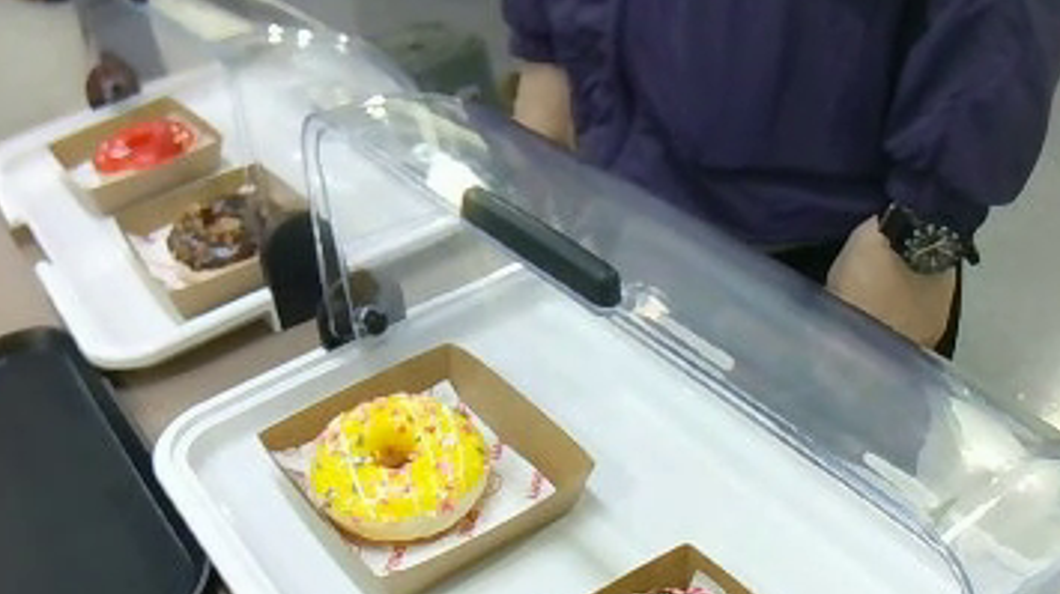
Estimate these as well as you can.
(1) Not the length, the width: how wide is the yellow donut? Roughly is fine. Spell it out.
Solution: ninety-four millimetres
